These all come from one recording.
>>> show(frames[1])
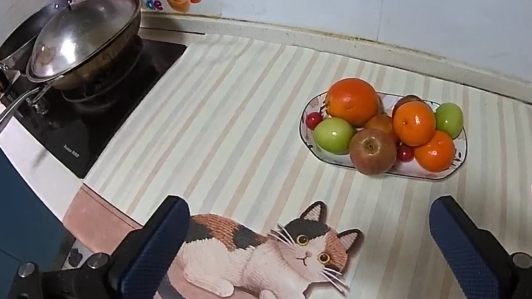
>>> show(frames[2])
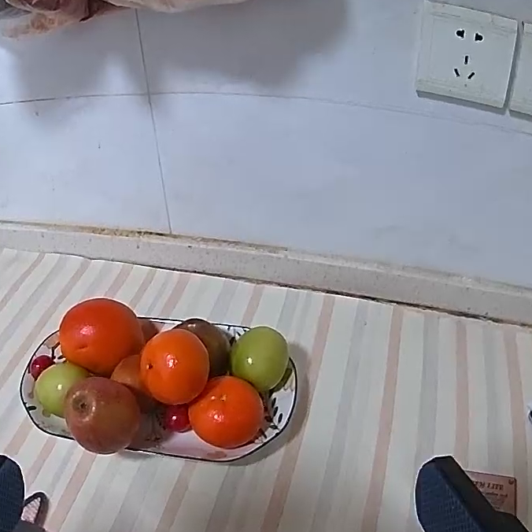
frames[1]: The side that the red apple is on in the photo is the right.
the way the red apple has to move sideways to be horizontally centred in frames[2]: right.
